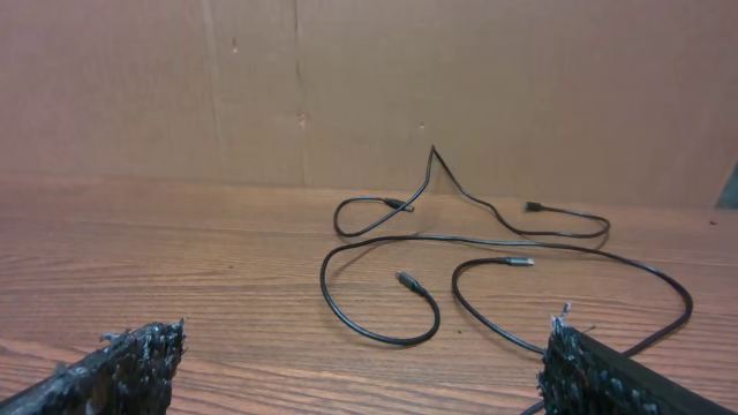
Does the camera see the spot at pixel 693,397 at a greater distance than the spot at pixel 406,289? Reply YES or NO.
NO
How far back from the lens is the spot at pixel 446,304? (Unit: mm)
376 millimeters
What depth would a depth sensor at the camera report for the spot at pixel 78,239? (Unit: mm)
485 millimeters
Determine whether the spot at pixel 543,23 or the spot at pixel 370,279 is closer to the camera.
the spot at pixel 370,279
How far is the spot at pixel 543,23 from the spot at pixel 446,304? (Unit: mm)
405 millimeters
